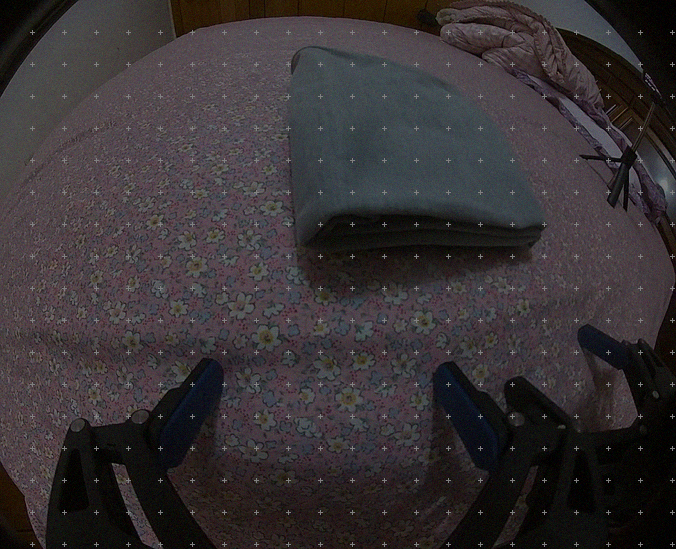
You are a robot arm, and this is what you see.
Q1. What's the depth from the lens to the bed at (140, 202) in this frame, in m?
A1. 0.131

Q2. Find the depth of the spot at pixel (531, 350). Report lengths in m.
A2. 0.109

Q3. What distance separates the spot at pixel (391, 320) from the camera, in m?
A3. 0.112

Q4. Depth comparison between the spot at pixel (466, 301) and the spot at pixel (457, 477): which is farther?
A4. spot at pixel (466, 301)

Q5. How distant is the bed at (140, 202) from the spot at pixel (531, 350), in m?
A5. 0.254

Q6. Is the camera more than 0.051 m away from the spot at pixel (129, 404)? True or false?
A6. true

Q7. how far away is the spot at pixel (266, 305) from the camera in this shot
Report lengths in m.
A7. 0.111

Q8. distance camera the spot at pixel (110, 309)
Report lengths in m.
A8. 0.102

